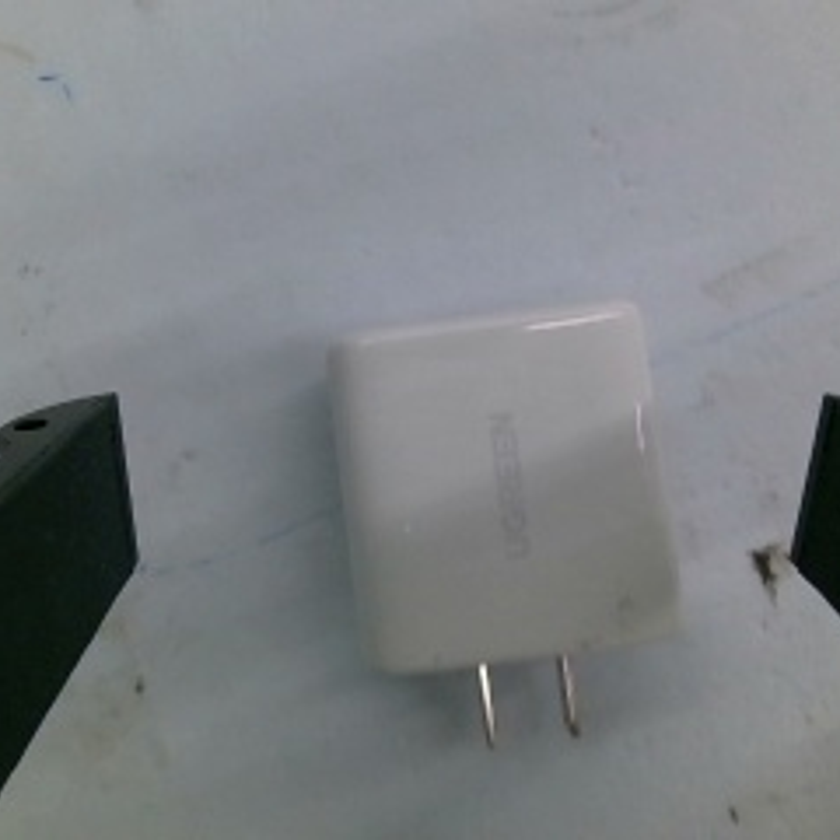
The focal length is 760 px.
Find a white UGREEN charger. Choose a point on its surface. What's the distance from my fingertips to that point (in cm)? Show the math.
Where the fingertips would meet: pixel (460, 470), depth ≈ 11.4 cm
White UGREEN charger: pixel (512, 551), depth ≈ 12.9 cm
Forward = object depth − fingertip depth = 12.9 − 11.4 = 1.5 cm
Right of the fingertips ≈ 1.0 cm
Down from the fingertips ≈ 1.5 cm
Total distance = √(forward² + right² + down²) = √(1.5² + 1.0² + 1.5²) = 2.3 cm
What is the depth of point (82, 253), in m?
0.136
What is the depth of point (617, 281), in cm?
13.5
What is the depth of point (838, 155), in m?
0.136
